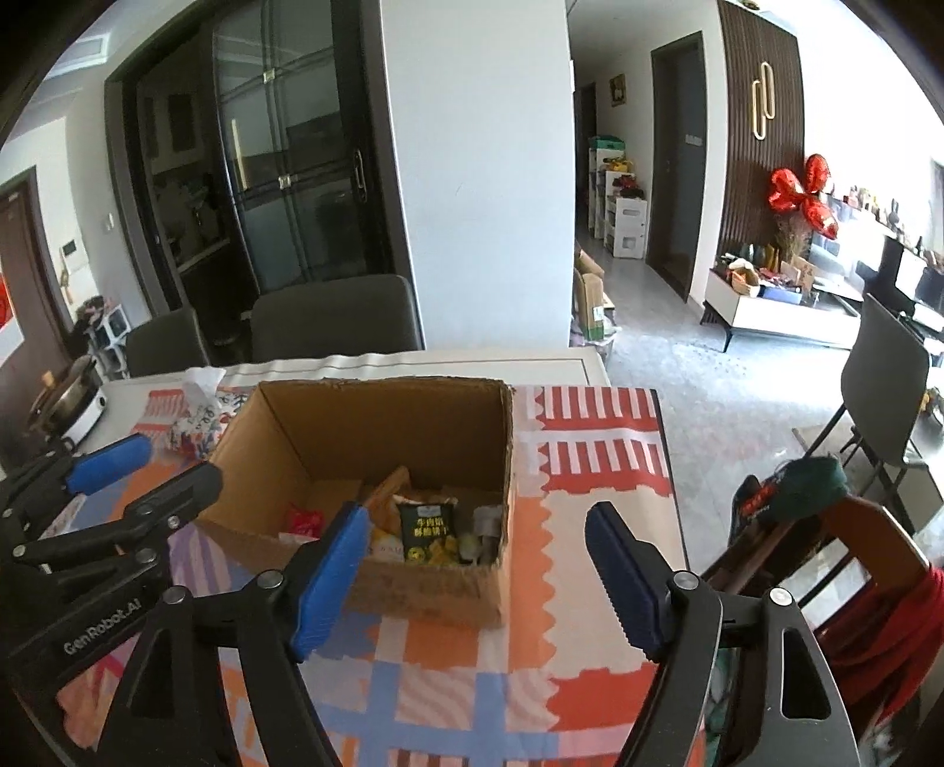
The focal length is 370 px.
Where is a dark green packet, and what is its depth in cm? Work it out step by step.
Location: (428, 531)
Endpoints: (401, 531), (454, 529)
Apparent size = √((454 − 401)² + (531 − 529)²) = 53 px
Physical size ≈ 4.5 cm
Depth = focal length × physical size / apparent size = 370 × 4.5 / 53 = 31.4 cm
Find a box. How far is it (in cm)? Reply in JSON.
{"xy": [306, 443], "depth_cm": 33.6}
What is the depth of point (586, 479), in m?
0.373
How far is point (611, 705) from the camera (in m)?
0.196
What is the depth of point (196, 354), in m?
0.727
